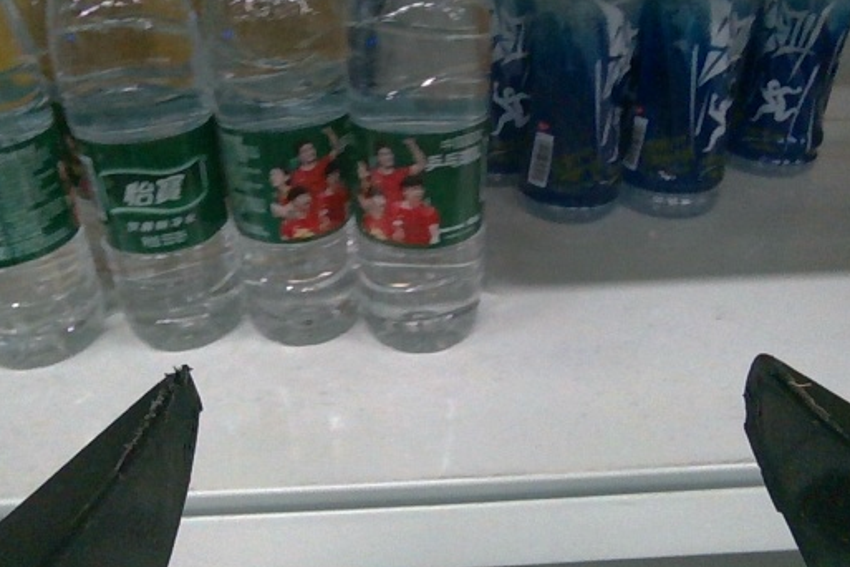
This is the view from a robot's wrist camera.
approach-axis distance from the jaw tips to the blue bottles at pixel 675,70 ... 33.7 centimetres
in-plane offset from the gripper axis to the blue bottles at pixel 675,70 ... right by 16.0 centimetres, down by 4.1 centimetres
